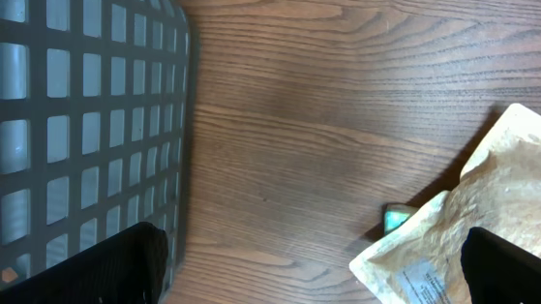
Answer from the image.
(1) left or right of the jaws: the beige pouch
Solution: right
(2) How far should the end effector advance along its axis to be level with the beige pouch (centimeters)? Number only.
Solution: 12.3
